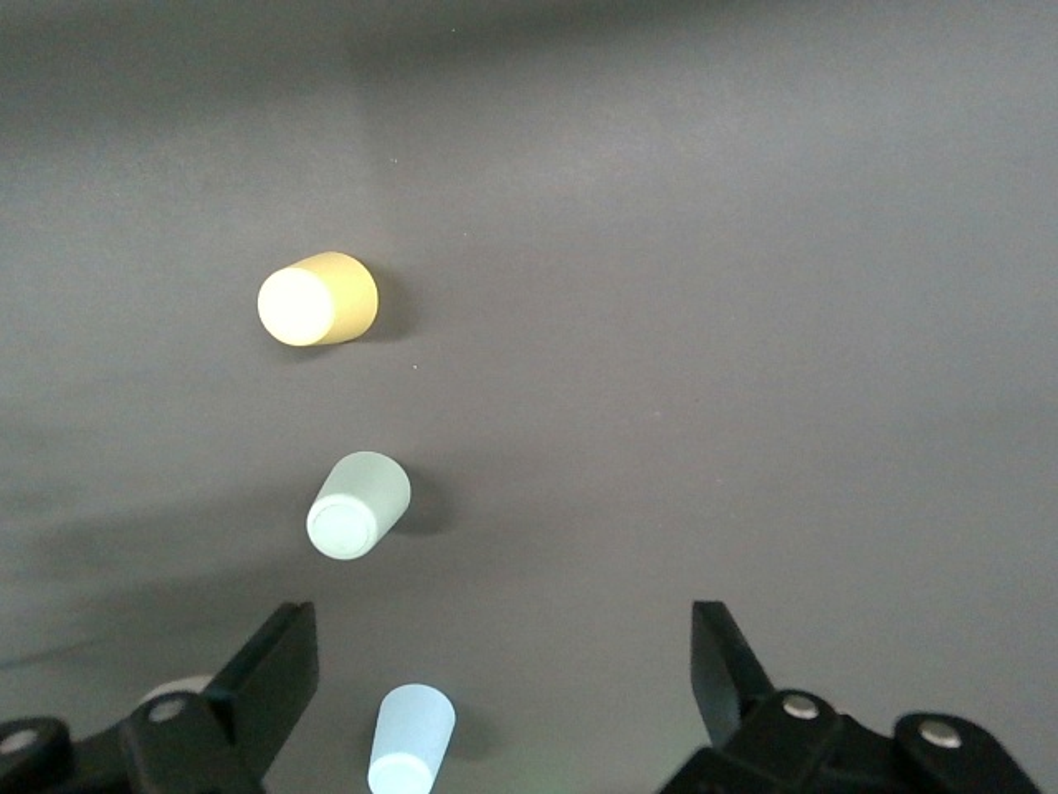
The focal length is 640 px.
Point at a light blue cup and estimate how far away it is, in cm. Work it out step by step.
Position in the image: (414, 741)
Endpoints: (374, 733), (445, 751)
Apparent size = √((445 - 374)² + (751 - 733)²) = 73 px
Physical size ≈ 6.7 cm
Depth = focal length × physical size / apparent size = 640 × 6.7 / 73 = 58.7 cm
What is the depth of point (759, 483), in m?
0.585
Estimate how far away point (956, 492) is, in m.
0.588
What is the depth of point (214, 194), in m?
0.525
